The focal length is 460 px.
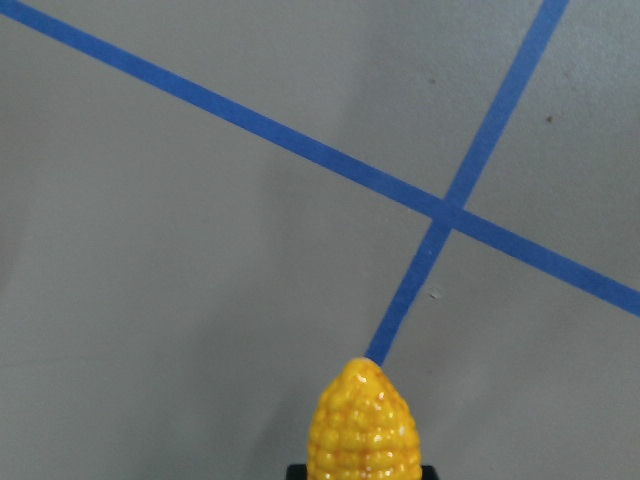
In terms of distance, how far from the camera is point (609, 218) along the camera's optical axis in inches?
8.17

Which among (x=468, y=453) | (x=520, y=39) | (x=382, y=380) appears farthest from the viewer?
(x=468, y=453)

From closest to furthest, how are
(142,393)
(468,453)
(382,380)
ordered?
(382,380) < (468,453) < (142,393)

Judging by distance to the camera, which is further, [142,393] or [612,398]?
[142,393]

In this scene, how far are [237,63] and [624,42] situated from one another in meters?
0.18

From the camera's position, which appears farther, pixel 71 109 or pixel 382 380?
pixel 71 109

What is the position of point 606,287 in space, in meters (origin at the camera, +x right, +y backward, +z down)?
(0.131, -0.210, 0.022)

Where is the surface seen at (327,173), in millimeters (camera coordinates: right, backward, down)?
(4, -226, -32)

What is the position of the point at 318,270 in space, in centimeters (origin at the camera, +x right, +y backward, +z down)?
(-0.1, -23.1, 1.6)

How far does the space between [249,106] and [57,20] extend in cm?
11.5

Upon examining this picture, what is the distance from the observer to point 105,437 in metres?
0.26

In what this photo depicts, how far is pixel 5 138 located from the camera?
0.25 metres

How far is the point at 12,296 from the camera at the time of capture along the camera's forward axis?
261 mm

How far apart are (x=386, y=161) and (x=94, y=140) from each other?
15.4cm

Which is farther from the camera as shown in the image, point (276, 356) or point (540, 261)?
point (276, 356)

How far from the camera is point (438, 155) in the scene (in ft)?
0.71

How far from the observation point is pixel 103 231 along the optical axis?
248mm

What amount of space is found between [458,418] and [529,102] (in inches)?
6.05

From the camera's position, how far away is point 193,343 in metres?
0.25

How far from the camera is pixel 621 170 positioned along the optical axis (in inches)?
8.06

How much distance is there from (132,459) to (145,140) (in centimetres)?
17.7

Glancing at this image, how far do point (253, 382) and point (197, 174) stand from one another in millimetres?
112

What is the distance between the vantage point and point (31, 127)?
249 mm
